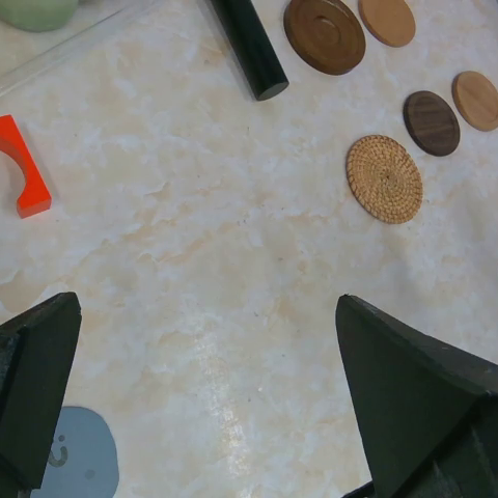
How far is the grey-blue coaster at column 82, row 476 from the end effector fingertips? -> roughly 24.6cm
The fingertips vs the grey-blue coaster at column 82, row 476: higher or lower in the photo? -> higher
